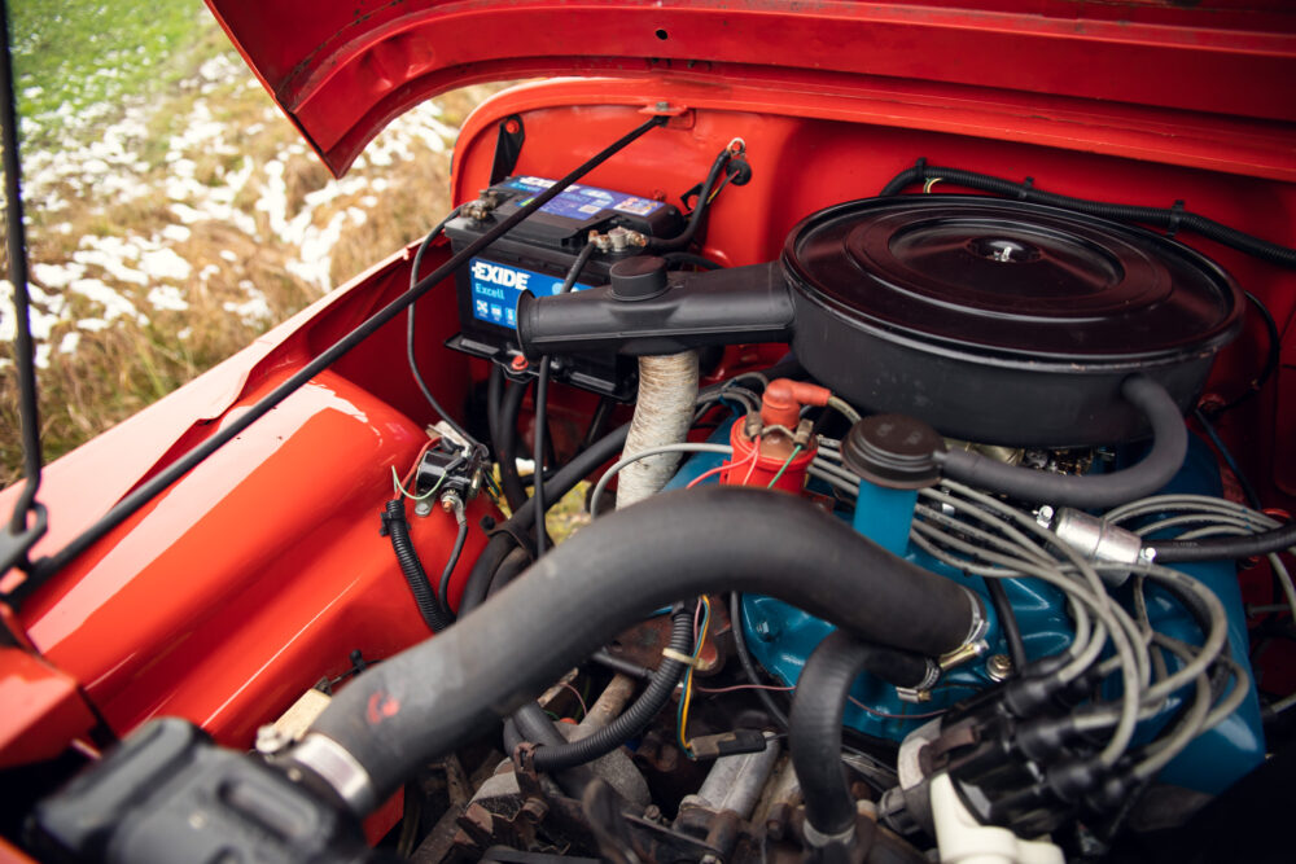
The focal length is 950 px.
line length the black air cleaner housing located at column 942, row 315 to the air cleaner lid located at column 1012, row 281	10.3 centimetres
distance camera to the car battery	101.3 centimetres
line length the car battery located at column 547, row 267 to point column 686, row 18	29.2 centimetres
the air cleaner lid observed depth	78.2 centimetres
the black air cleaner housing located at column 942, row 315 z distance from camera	72.2 centimetres
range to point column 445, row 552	91.7 centimetres
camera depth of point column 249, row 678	74.1 centimetres
